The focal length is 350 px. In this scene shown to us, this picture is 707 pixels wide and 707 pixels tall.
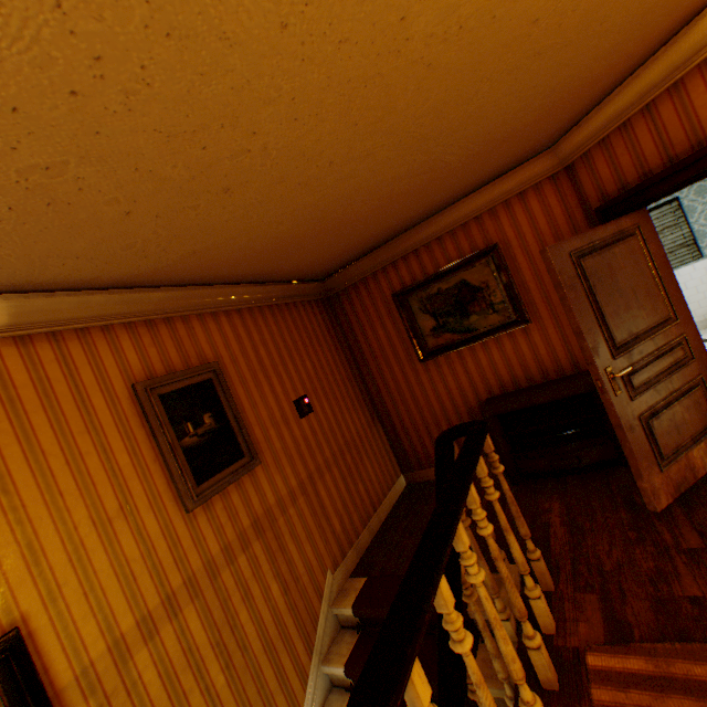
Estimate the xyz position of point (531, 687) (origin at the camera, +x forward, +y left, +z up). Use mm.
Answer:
(1954, -986, -1847)

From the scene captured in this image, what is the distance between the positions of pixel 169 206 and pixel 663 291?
3.88 metres

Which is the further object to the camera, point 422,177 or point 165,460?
point 422,177

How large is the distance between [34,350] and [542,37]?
336 cm

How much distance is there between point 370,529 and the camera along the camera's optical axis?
4.16 meters

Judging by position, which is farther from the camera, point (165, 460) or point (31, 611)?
point (165, 460)

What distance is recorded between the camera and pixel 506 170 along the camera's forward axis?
3701 millimetres

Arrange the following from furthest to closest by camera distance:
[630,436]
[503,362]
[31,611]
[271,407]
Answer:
1. [503,362]
2. [271,407]
3. [630,436]
4. [31,611]

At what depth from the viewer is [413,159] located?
257 centimetres

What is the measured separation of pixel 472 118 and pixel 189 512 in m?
3.34

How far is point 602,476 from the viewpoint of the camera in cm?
347

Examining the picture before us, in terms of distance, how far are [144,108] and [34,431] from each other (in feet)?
6.11

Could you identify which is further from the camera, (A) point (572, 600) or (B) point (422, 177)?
(B) point (422, 177)

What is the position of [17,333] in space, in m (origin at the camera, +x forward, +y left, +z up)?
(2.08, 1.98, 0.12)

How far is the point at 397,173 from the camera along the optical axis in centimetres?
268

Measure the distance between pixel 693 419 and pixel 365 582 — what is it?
3239mm

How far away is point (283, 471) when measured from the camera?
11.2ft

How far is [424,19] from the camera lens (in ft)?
4.63

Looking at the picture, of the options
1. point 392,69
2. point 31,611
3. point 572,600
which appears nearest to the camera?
point 392,69

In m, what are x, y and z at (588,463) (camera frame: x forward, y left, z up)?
(3.59, -2.39, -1.12)

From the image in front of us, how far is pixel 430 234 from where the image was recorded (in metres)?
4.30

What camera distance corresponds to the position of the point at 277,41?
4.08 ft

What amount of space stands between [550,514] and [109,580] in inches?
136
